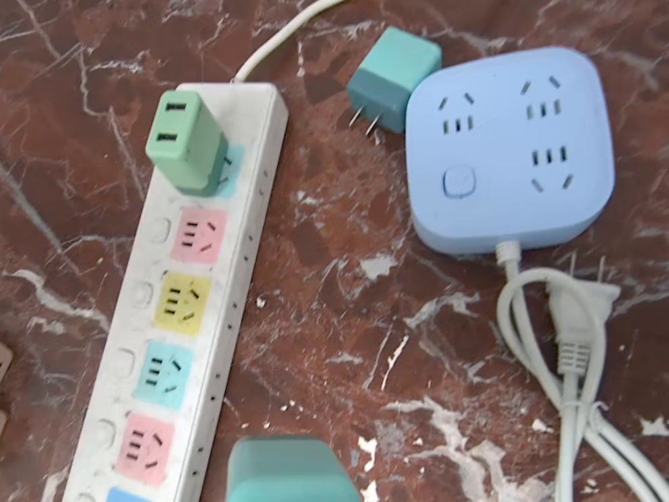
In the image, should the teal two-port plug seen at (291, 494) move up or down to reach the green plug seen at (188, 141)?
Up
Based on the photo, is the green plug seen at (188, 141) too wide to grip with fingers that open to 3 cm?
Yes
From the camera's view, to reach the teal two-port plug seen at (291, 494), which way must the green plug seen at (188, 141) travel horizontally?
Right
If someone dragged the teal two-port plug seen at (291, 494) to the green plug seen at (188, 141), would that drag bring the object closer to the camera or farther from it?
Farther
